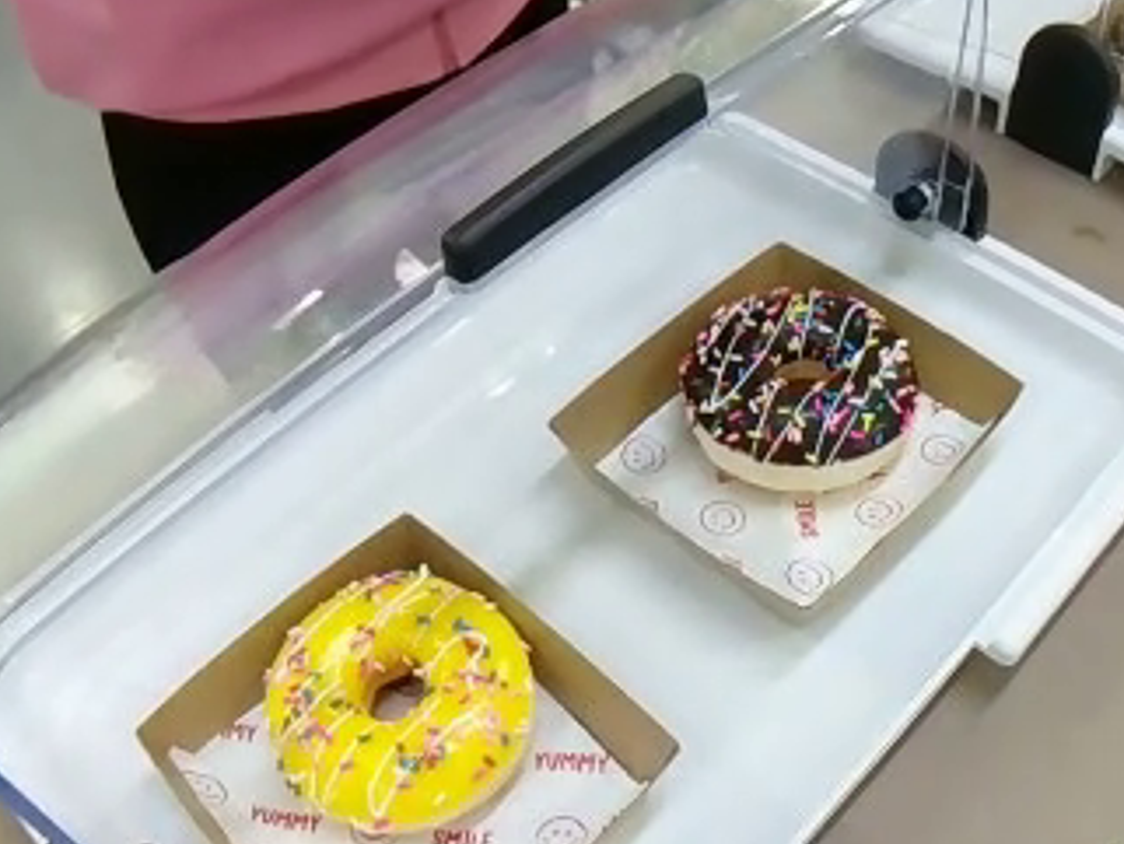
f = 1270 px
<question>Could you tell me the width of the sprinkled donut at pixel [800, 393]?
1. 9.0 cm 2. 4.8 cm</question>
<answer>1</answer>
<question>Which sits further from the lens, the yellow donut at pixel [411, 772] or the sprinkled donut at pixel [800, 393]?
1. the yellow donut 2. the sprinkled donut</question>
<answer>2</answer>
